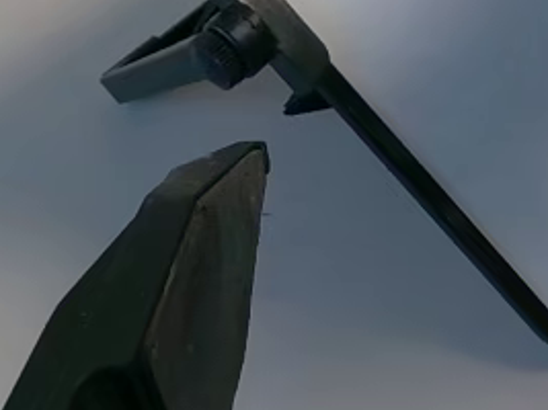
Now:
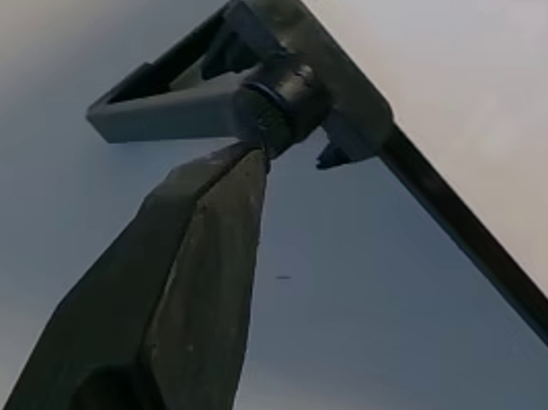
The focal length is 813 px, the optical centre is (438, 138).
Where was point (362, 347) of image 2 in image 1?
[330, 276]
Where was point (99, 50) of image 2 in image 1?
[108, 25]
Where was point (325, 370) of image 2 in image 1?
[297, 294]
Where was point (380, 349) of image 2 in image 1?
[346, 278]
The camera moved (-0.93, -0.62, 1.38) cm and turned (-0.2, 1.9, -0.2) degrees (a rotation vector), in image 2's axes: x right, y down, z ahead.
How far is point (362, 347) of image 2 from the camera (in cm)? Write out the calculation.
Match in image 1: (330, 276)
Lens distortion: small
With the camera's turn undone = (330, 276) rotated by (0.2, -1.9, 0.2) degrees = (302, 273)
Shift in y = 273 - 347 = -74 px
Pixels from centre = 273 - 138 = 135 px
Depth = (focal length * move down - pixels from centre * move ahead) / shift = (813 * (-0.62) - 135 * 1.38) / (-74) = (-504.06 - 186.3) / (-74) = -690.36 / (-74) = 9.3 cm
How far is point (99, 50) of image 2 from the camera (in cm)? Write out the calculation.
Match in image 1: (108, 25)
Lens distortion: small
With the camera's turn undone = (108, 25) rotated by (0.2, -1.9, 0.2) degrees = (76, 19)
Shift in y = 19 - 50 = -31 px
Pixels from centre = 19 - 138 = -119 px
Depth = (focal length * move down - pixels from centre * move ahead) / shift = (813 * (-0.62) - (-119) * 1.38) / (-31) = (-504.06 - (-164.22)) / (-31) = -339.84 / (-31) = 11.0 cm
